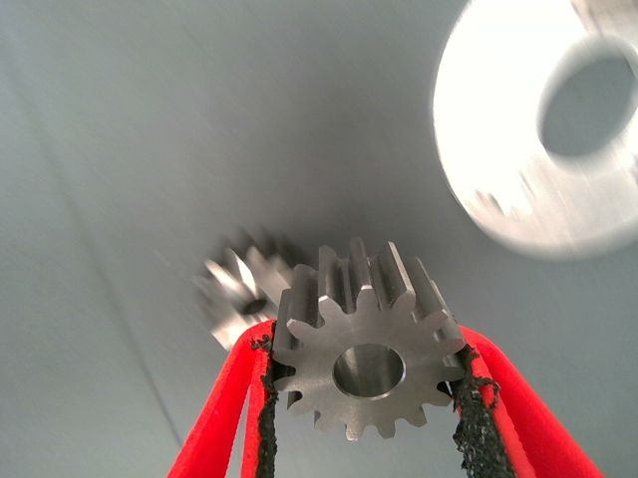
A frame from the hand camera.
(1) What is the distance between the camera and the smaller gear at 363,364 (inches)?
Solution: about 3.6 inches
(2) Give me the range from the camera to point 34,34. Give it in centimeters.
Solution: about 15.3 centimeters
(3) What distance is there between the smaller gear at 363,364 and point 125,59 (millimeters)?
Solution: about 154 millimeters
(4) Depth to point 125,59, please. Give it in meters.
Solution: about 0.158 meters
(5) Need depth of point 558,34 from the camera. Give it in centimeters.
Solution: about 16.1 centimeters
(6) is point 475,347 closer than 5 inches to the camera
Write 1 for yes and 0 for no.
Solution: 1
